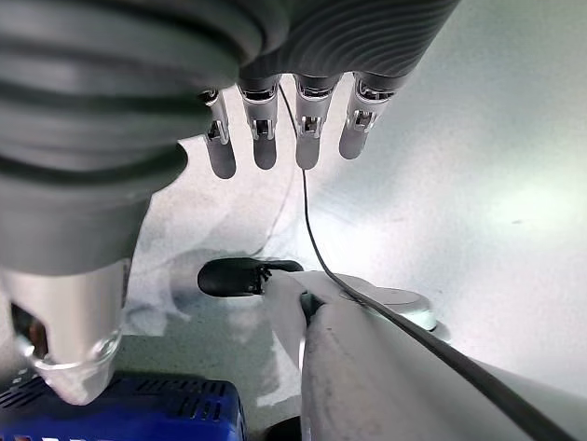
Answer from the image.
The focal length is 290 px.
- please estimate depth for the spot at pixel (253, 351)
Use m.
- 0.557 m.
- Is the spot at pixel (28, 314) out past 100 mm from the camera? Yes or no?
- No.
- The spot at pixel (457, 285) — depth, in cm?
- 64.8 cm.
